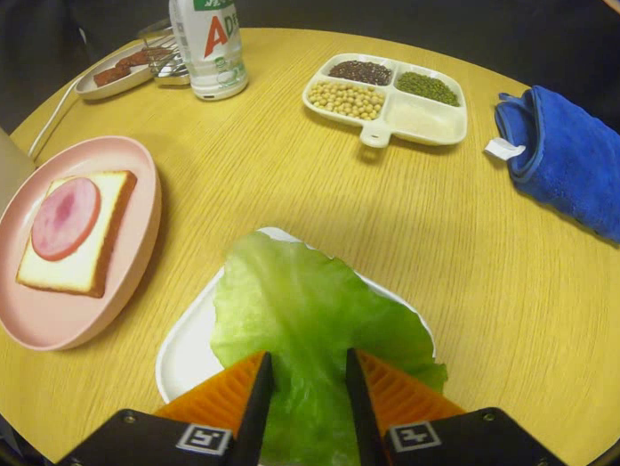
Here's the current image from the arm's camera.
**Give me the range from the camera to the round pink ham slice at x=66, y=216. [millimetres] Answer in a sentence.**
The depth of the round pink ham slice at x=66, y=216 is 169 mm.

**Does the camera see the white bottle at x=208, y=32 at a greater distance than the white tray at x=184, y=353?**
yes

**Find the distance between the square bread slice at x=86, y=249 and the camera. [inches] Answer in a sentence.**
In this image, the depth of the square bread slice at x=86, y=249 is roughly 6.5 in.

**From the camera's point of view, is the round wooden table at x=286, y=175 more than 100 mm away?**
yes

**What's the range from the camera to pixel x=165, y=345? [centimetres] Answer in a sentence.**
The range from the camera to pixel x=165, y=345 is 14.4 cm.

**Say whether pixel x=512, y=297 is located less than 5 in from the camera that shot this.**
no

